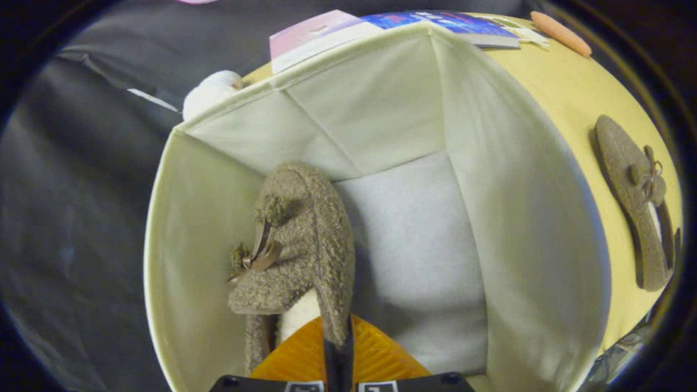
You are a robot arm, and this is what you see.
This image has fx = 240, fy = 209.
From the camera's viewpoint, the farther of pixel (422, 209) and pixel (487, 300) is pixel (422, 209).
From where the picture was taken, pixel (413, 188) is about 21.7 centimetres away.
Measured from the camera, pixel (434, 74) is 13.1 centimetres away.
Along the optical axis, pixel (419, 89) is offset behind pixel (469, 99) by 3.2 centimetres.
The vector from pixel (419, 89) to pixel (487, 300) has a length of 19.2 centimetres.
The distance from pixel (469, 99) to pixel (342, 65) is 7.4 centimetres.
